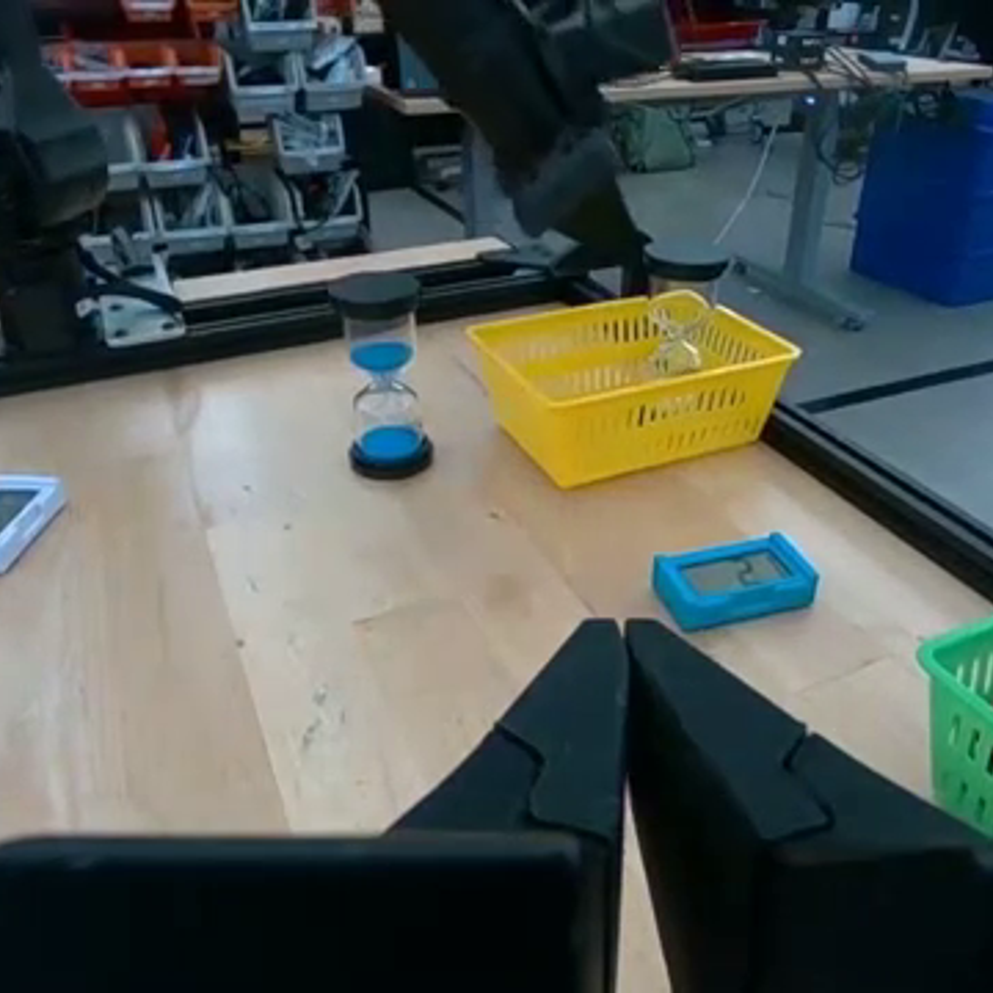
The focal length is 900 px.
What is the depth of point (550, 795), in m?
0.063
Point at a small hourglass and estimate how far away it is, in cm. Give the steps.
Pixel: (376, 293)
Edges: (372, 273), (389, 479)
Apparent size = √((389 - 372)² + (479 - 273)²) = 207 px
Real size ≈ 10.6 cm
Distance from the camera = focal length × real size / apparent size = 900 × 10.6 / 207 = 46.1 cm
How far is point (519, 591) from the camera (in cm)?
39.5
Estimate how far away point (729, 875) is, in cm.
6.4
